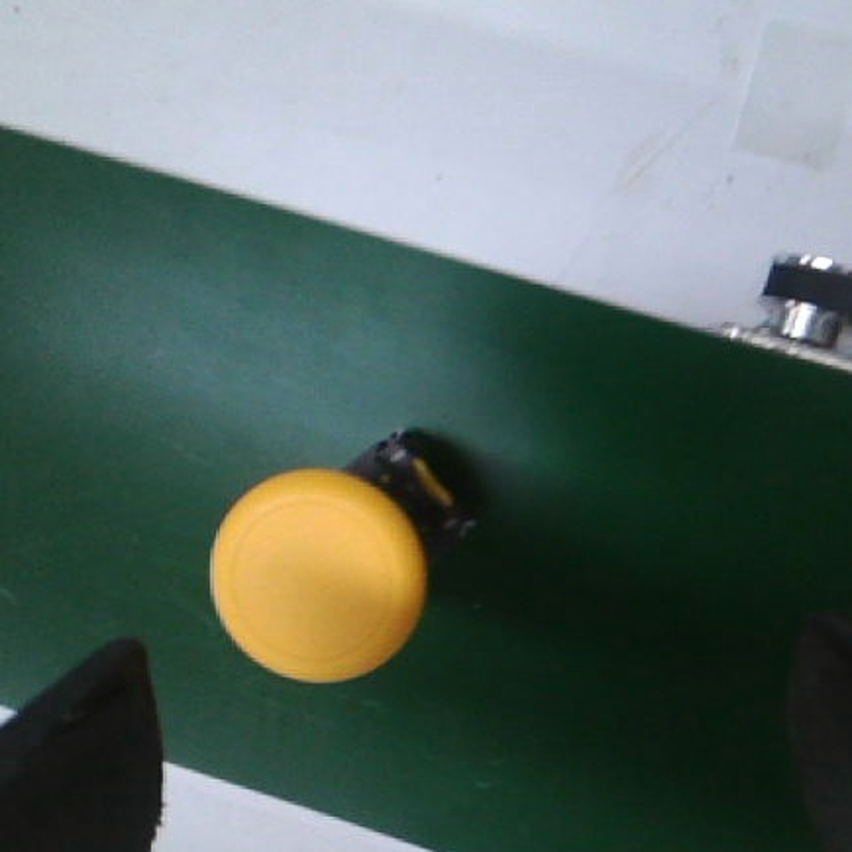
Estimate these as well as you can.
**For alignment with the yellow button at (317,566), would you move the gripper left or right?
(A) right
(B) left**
(B) left

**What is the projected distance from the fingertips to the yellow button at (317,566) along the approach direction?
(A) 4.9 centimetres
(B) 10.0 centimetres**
(A) 4.9 centimetres

